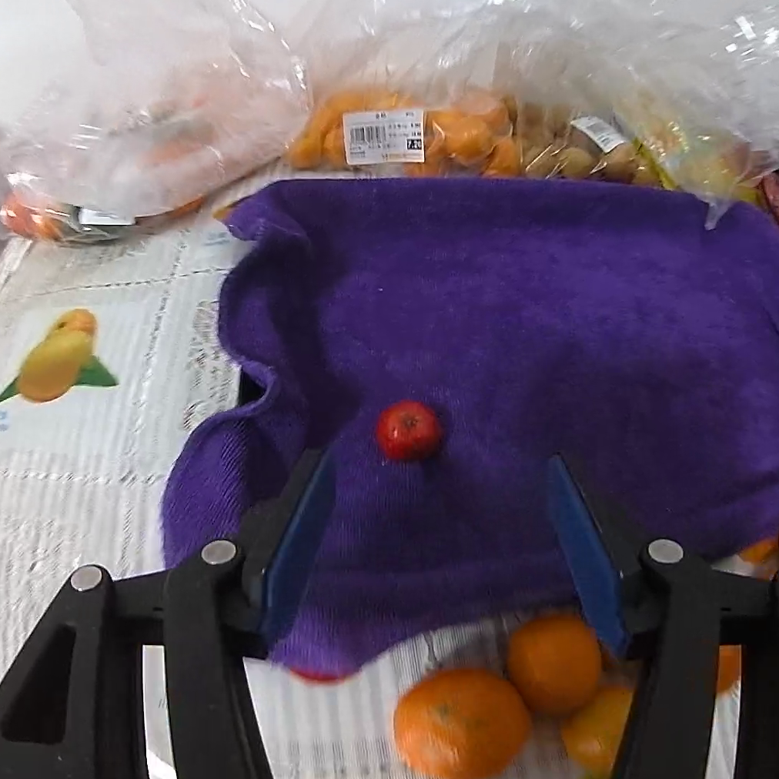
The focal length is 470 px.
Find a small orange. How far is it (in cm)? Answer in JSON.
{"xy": [459, 728], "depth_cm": 10.3}
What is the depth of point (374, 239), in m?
0.254
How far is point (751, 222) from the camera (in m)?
0.279
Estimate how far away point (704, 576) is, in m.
0.066
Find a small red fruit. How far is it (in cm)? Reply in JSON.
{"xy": [408, 429], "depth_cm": 17.4}
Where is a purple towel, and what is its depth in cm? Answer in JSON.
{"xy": [583, 318], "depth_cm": 24.2}
